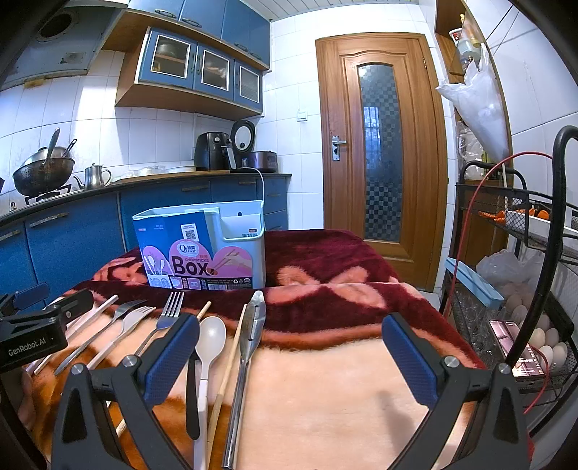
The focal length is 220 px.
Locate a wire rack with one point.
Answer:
[535,325]

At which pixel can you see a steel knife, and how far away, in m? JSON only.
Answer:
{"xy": [249, 347], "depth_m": 0.174}

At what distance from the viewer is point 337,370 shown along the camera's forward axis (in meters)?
0.15

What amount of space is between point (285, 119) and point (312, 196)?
0.65 m

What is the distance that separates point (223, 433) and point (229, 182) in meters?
1.14

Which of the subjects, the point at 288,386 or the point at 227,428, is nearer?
the point at 227,428

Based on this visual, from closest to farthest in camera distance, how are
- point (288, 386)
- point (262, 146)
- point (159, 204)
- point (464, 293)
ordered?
point (288, 386) → point (464, 293) → point (159, 204) → point (262, 146)

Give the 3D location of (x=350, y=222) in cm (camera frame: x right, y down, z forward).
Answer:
(42.1, -20.0, 149.3)

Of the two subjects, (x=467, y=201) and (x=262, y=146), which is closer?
(x=467, y=201)

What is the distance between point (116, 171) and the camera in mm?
908

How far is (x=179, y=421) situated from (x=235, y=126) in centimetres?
170.3

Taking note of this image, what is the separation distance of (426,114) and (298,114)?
924mm

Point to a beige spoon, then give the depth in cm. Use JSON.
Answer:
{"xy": [209, 344], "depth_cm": 17.2}

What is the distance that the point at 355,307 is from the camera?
9.09 inches

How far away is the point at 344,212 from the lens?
149.2cm

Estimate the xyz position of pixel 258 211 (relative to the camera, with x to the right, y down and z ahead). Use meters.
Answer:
(-0.044, -0.056, 0.312)

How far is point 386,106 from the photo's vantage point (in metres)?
1.14

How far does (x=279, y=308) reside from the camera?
9.45 inches

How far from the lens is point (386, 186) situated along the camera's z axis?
4.331ft

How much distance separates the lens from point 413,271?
1.38 meters
